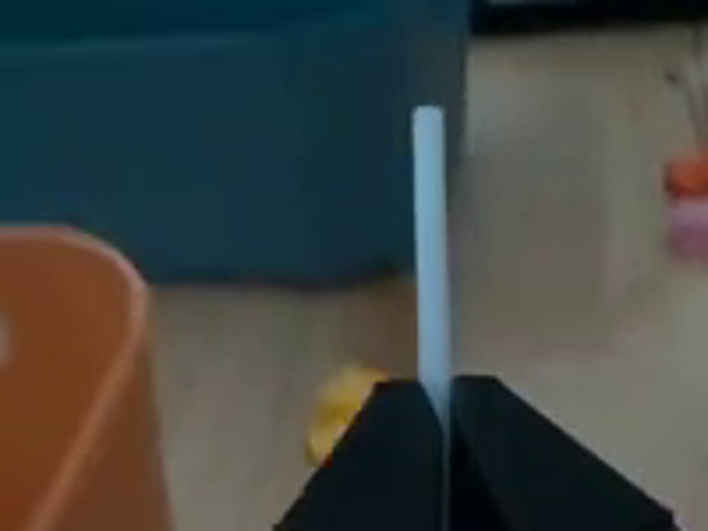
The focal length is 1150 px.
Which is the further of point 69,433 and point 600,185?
point 600,185

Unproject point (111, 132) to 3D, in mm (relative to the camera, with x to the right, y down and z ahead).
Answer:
(-94, -51, 436)

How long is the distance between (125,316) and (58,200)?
0.20 metres

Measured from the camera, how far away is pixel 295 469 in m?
0.39

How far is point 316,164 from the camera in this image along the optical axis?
42.8 centimetres

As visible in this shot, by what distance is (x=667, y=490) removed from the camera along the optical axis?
0.35 meters

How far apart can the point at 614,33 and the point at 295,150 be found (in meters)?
0.26

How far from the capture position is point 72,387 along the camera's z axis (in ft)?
1.06

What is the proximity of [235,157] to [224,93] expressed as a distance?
29 millimetres

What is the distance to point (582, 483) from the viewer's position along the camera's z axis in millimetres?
82

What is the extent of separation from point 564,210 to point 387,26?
0.13 m

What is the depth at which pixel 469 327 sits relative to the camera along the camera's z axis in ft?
1.42

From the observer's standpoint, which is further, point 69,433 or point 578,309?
point 578,309

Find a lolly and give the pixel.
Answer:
[426, 256]

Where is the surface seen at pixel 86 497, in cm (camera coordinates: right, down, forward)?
(-5.5, 4.7, 23.4)

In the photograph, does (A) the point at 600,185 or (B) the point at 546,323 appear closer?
(B) the point at 546,323

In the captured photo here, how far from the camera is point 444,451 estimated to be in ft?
0.30

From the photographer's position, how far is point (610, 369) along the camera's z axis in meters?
0.40
